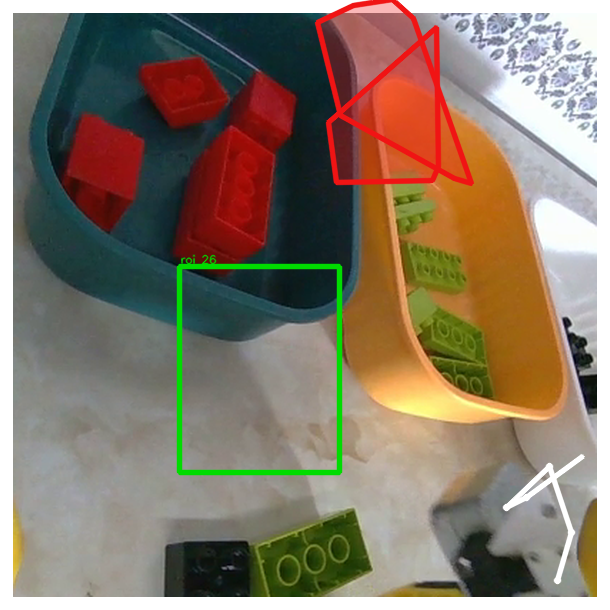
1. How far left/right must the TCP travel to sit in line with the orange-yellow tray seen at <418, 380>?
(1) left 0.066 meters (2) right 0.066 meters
2
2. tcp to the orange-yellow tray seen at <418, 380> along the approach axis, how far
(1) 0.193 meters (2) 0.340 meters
1
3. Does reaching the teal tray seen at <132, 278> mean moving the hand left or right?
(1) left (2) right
1
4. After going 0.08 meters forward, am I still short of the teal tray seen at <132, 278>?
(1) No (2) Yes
2
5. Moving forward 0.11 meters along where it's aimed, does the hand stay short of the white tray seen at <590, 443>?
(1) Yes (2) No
1
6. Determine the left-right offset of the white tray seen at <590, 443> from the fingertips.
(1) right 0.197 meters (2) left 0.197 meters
1
